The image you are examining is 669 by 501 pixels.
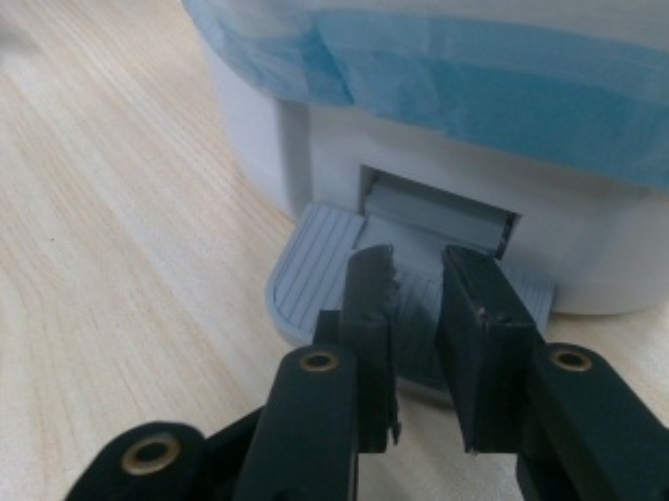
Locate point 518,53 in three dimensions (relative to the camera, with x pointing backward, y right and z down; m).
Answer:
(-0.063, 0.025, -0.027)

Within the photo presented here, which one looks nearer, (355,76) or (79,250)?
(355,76)

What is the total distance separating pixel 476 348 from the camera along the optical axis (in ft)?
0.232

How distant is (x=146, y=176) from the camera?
159mm

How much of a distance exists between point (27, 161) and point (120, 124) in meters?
0.032

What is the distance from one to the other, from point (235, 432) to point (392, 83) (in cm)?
5.9

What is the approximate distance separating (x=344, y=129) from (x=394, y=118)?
0.072 ft

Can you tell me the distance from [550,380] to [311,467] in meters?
0.034

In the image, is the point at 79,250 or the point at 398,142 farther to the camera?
the point at 79,250

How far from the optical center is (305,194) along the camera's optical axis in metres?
0.129

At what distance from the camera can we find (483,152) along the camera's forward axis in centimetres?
9.7

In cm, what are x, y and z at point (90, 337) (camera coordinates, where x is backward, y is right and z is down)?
(-12.4, -6.1, 2.2)

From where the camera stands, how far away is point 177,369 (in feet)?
0.389

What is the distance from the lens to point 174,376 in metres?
0.117

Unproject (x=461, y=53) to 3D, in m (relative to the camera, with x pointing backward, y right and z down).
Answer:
(-0.067, 0.018, -0.029)

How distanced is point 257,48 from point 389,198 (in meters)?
0.042

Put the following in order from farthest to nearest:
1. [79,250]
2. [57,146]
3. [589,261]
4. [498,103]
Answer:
[57,146]
[79,250]
[589,261]
[498,103]

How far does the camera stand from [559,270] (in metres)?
0.108

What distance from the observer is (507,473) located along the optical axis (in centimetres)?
9.9

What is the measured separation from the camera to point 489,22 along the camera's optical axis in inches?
2.36

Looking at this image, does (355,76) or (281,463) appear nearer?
(281,463)

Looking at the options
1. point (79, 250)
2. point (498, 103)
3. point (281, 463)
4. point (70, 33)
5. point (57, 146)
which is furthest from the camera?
point (70, 33)

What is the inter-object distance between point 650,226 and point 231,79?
0.096 metres
